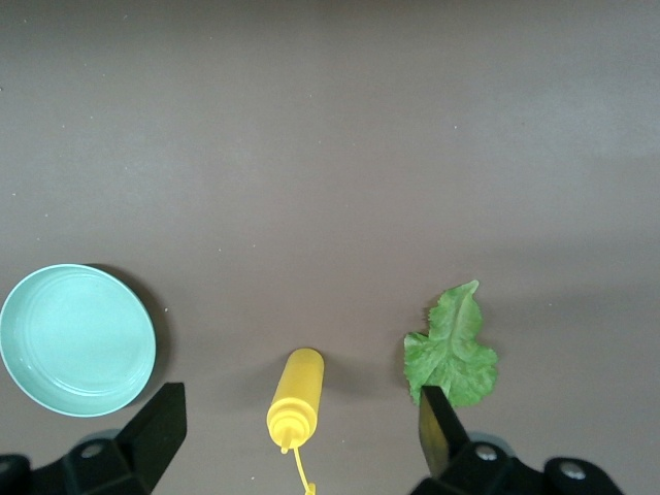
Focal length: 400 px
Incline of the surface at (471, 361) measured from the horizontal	25 degrees
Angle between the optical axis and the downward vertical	8 degrees
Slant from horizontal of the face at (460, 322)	21 degrees
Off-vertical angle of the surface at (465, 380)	85 degrees
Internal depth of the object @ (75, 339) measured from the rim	2 centimetres
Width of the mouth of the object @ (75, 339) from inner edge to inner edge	19 centimetres
